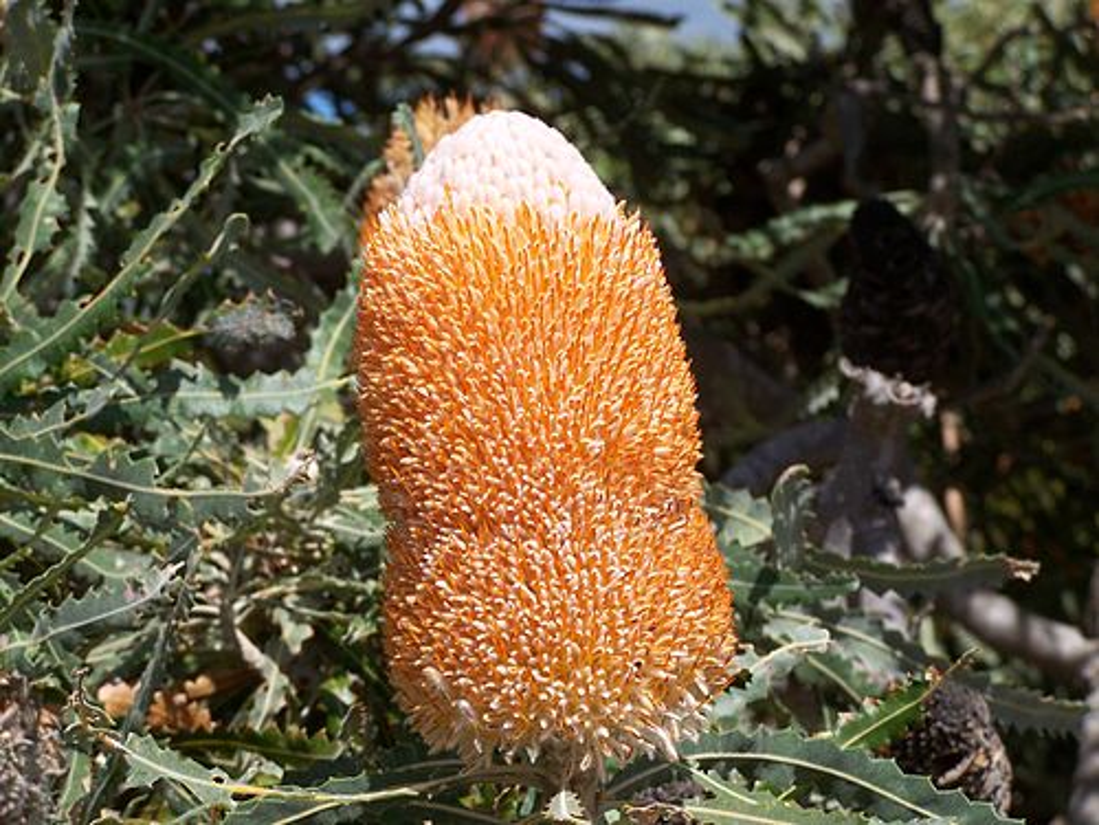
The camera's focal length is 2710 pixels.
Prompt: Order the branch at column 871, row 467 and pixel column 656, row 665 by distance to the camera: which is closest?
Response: The closer one is pixel column 656, row 665.

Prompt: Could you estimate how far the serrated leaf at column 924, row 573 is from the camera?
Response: Depth: 73.5 centimetres.

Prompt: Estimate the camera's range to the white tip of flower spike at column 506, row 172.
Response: 62.2 centimetres or so.

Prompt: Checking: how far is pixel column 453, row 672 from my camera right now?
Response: It's 59.1 centimetres away.

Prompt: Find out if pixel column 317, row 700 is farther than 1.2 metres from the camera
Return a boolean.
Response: False

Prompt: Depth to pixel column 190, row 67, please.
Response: Approximately 89.5 centimetres.

